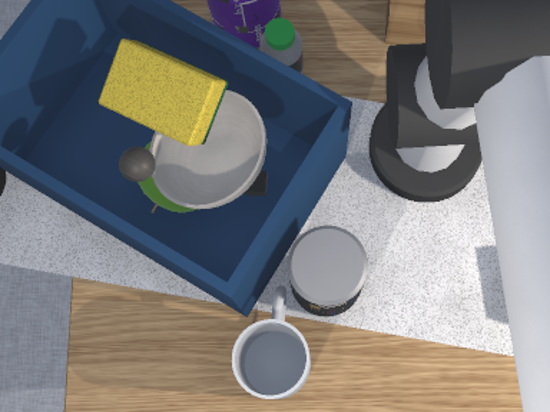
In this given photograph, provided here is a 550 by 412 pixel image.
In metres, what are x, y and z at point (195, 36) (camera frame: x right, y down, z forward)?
(-0.074, -0.160, 0.786)

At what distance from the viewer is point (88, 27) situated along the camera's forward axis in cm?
87.3

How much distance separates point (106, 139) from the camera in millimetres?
912

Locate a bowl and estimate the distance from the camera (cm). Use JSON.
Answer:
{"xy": [214, 159], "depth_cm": 80.6}

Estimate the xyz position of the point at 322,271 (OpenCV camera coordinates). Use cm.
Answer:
(4.4, 5.9, 76.0)

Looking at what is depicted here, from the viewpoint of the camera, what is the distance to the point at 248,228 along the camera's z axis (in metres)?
0.88

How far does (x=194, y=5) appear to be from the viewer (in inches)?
37.29

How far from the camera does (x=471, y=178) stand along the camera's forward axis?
2.805ft

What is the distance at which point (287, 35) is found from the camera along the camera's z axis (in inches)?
32.61

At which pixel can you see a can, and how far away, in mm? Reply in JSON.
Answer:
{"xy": [327, 271], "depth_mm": 760}

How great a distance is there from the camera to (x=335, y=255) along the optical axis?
0.76 m

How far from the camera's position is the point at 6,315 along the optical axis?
4.884ft
